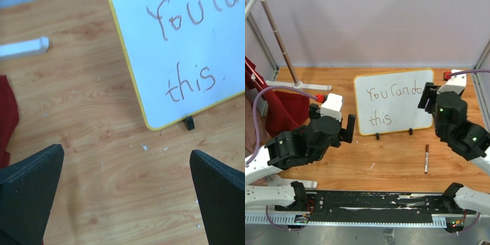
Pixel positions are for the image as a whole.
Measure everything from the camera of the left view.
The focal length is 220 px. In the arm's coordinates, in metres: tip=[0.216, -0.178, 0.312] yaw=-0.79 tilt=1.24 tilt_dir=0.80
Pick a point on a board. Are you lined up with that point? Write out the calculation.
Board: pixel (233, 45)
Where the gripper would land if lowered straight down: (135, 190)
Offset right in the image ≈ 0.175 m
Offset up in the image ≈ 0.238 m
Image right, in the arm's axes = (cos(yaw), sin(yaw)) = (cos(-0.79), sin(-0.79)) = (0.704, -0.710)
Image up, in the arm's axes = (-sin(yaw), cos(yaw)) = (0.710, 0.704)
Move = offset right × image right + offset up × image up = 0.175 × (0.704, -0.710) + 0.238 × (0.710, 0.704) = (0.292, 0.043) m
New position = tip + move = (0.216, -0.178) + (0.292, 0.043) = (0.508, -0.135) m
Distance to move = √(0.292² + 0.043²) = 0.295 m
Lined up (within 0.02 m)? 0.295 ≥ 0.02, so no
